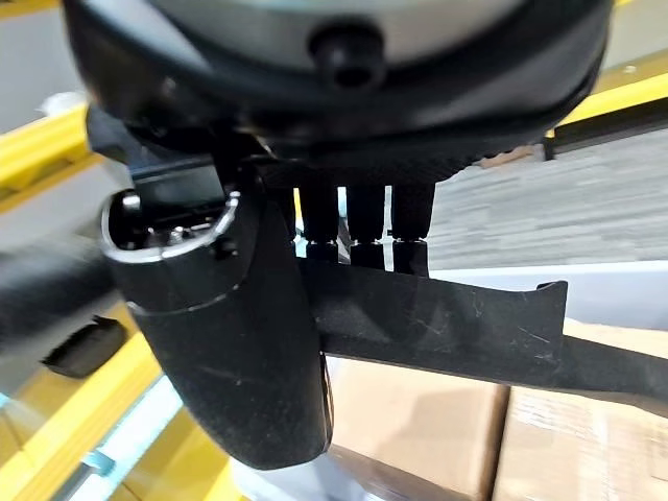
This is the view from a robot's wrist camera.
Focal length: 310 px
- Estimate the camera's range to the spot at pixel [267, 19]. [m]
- 0.041 meters
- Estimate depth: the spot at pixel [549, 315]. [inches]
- 4.1 inches
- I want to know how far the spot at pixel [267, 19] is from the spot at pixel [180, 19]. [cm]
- 1.2 centimeters
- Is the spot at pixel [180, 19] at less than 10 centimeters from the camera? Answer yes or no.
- Yes
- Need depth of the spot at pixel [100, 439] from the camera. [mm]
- 521 millimeters
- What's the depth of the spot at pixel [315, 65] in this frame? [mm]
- 45 millimeters
